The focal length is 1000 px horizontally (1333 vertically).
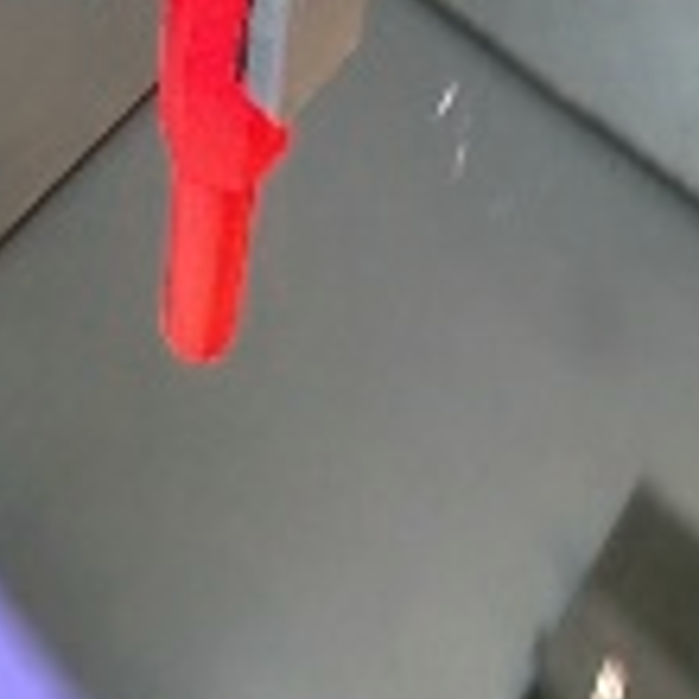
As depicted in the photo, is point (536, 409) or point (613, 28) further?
point (613, 28)

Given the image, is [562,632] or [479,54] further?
[479,54]

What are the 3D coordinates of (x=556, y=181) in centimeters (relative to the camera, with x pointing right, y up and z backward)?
(10.3, 6.6, -53.1)

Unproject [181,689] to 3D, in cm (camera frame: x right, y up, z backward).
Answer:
(-6.6, -9.9, -39.5)

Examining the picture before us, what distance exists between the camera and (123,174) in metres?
0.493

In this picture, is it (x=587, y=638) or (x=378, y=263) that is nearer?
(x=587, y=638)

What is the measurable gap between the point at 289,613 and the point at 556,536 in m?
0.116

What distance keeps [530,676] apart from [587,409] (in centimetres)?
10.0

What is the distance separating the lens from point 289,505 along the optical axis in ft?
1.426

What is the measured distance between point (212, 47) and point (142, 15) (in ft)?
1.277

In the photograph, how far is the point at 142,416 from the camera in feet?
1.443

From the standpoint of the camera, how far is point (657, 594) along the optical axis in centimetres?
42.5

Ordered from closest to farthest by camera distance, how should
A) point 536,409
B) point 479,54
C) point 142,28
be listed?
1. point 536,409
2. point 142,28
3. point 479,54

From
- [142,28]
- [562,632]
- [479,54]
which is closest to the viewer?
[562,632]

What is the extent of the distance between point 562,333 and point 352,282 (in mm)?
98

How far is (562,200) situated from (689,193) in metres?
0.062

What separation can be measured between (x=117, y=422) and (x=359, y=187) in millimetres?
156

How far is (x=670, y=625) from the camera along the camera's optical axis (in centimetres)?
42.5

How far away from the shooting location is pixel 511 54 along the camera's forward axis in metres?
0.554

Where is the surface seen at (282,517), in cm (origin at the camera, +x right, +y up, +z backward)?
(-2.9, -5.3, -43.2)

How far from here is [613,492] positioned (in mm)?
462

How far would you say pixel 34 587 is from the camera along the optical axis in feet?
1.315

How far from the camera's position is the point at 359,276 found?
19.22 inches
